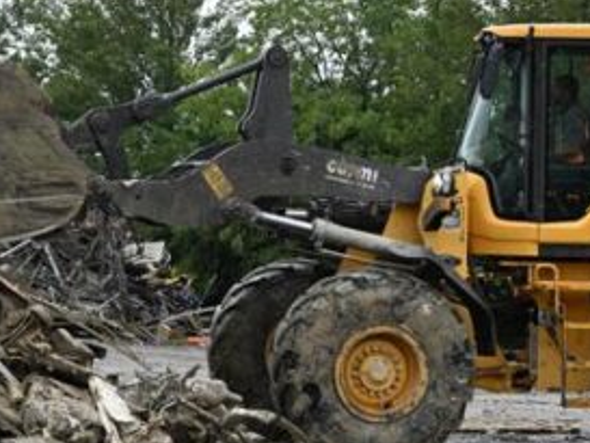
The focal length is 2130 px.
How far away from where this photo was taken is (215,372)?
1576cm

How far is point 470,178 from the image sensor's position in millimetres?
15080

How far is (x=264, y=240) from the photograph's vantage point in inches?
1274

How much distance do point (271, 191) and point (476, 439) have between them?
9.66ft

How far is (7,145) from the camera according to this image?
18156 mm

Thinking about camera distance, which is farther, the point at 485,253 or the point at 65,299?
the point at 65,299

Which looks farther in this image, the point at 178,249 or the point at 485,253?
the point at 178,249

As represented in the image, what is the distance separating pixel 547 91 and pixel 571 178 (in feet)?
2.10

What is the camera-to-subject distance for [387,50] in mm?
42423

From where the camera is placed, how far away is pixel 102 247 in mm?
33038

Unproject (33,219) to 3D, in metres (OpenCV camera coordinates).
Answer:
(-2.26, -0.02, 18.34)

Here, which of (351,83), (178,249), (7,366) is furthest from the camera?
(351,83)

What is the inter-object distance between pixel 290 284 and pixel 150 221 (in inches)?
56.7

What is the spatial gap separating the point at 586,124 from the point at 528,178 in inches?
21.9

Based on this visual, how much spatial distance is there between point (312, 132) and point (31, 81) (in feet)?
73.8

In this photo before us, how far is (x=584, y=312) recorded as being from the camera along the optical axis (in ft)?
49.6

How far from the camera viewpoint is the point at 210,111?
41.5 metres

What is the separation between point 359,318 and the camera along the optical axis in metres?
14.2

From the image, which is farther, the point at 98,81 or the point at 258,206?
the point at 98,81

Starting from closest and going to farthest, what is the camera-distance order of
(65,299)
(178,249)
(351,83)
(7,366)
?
(7,366)
(65,299)
(178,249)
(351,83)

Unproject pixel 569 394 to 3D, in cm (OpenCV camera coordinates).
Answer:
(204, 128, 1588)

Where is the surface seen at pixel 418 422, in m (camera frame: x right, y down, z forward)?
(0.81, 1.33, 14.11)

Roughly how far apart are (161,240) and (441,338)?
25.5 meters
